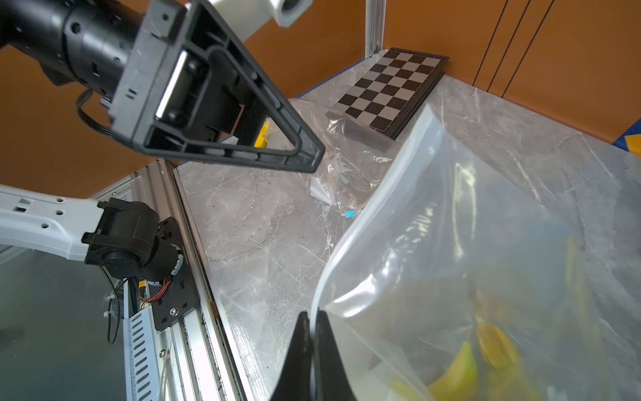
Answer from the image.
Query: If you measured straight from pixel (158,139) to the white paper slip at (321,189) with a ruler, what would you get?
Result: 0.366 metres
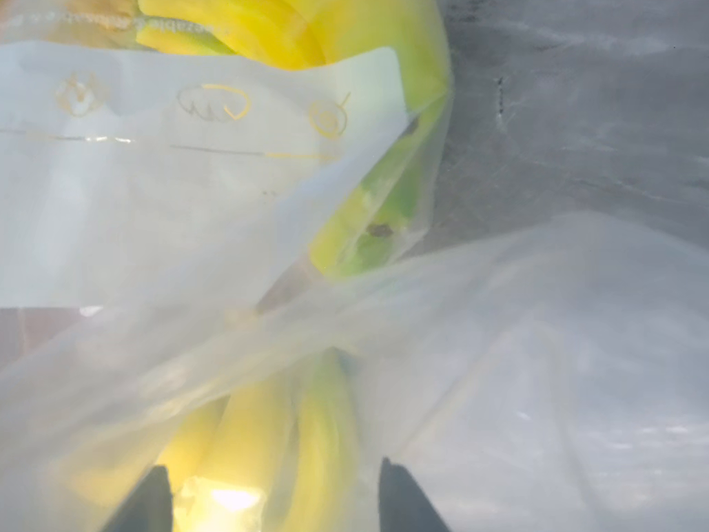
Query: If you measured straight from pixel (499,274) to pixel (87,148) with a ruler, what would you get?
Result: 0.156 metres
